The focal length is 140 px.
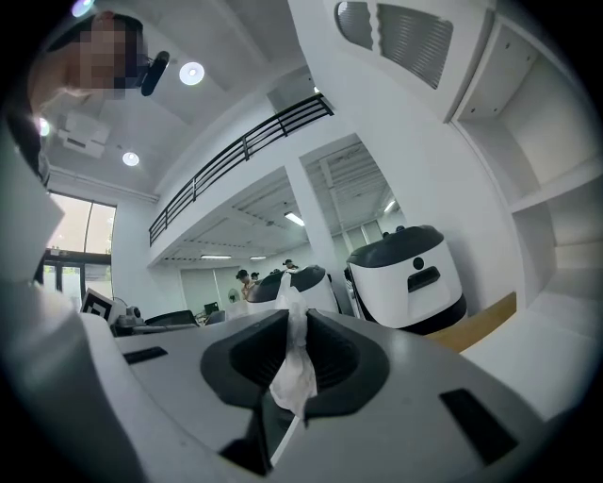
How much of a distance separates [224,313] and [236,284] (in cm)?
547.4

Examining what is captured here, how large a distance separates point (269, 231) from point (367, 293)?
4.08m

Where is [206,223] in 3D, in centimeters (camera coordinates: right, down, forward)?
(-179.2, -29.1, 241.8)

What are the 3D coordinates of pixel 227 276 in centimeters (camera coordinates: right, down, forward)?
(-354.2, 186.6, 631.4)

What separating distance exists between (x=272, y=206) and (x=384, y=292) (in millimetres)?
2977

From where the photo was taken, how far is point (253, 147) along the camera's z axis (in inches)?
88.03

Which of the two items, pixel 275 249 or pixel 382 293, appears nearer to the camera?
pixel 382 293

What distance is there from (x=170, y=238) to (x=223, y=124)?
3119mm

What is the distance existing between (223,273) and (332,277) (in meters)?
6.45

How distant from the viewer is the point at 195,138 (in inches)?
115.58

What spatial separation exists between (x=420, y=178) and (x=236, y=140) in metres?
3.32

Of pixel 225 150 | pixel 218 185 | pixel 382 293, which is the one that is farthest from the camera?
pixel 225 150

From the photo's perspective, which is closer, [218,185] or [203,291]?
[218,185]

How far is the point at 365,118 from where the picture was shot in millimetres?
1035

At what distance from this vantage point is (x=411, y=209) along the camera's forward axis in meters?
1.02

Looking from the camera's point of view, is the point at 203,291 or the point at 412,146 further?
the point at 203,291

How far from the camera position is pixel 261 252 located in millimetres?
6210

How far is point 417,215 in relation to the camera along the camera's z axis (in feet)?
3.10

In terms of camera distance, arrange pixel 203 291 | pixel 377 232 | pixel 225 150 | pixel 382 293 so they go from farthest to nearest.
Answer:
pixel 377 232 > pixel 203 291 > pixel 225 150 > pixel 382 293

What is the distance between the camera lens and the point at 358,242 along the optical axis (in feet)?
20.07

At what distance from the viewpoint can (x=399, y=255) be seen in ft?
1.78

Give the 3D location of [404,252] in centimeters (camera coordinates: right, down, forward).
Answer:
(45.2, 6.1, 53.6)

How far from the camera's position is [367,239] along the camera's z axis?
6035mm
